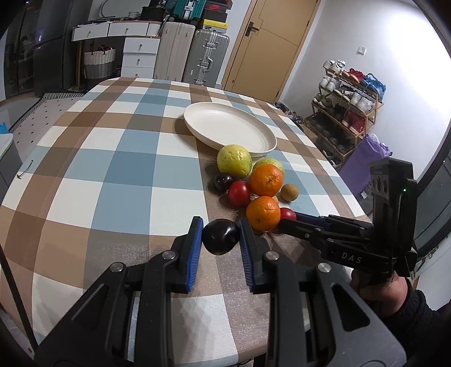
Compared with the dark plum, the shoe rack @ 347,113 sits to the right in the photo.
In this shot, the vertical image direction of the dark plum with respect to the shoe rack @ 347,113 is down.
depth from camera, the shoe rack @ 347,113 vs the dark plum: farther
